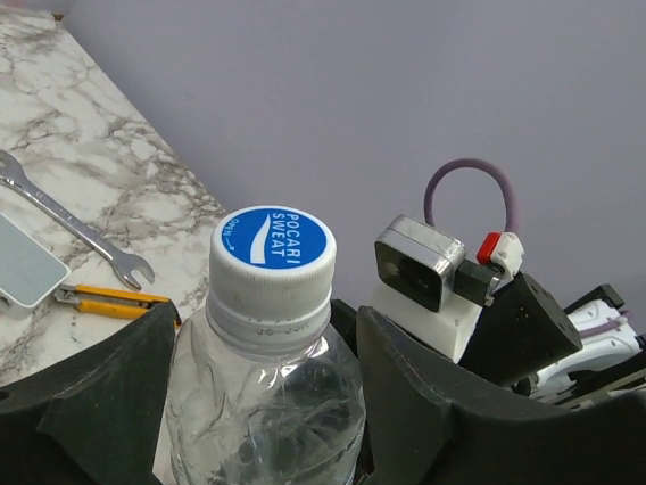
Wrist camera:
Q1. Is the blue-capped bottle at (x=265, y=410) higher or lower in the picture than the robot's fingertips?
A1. lower

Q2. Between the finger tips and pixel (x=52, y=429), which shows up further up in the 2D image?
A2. the finger tips

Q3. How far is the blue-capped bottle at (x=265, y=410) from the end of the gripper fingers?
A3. 1.2 in

